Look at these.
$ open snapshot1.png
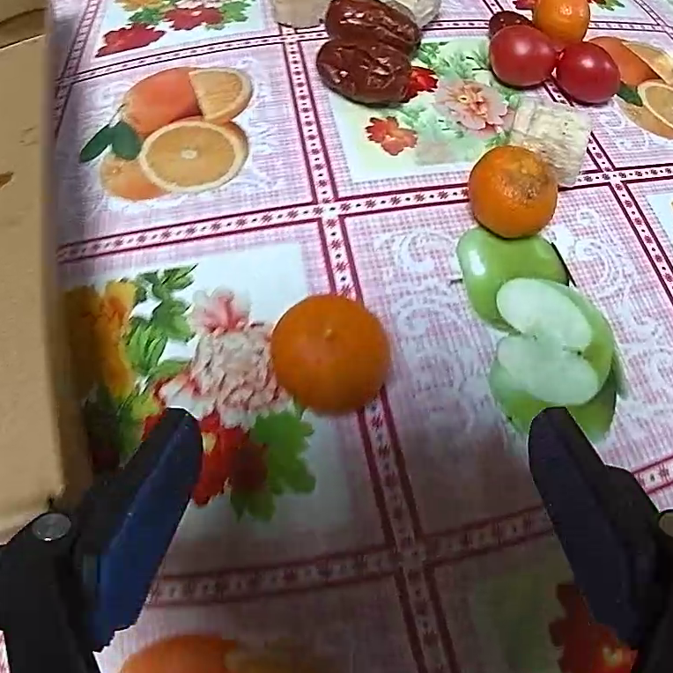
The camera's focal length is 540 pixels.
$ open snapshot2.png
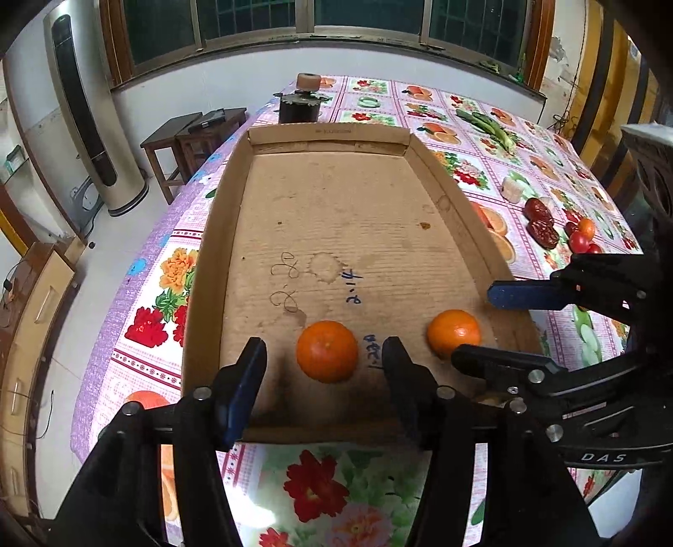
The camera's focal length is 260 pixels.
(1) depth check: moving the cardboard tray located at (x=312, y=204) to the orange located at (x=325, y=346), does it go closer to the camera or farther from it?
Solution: Closer.
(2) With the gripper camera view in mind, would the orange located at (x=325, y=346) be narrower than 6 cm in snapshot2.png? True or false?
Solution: True.
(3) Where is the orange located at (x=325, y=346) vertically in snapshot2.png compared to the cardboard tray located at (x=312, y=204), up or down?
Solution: Down.
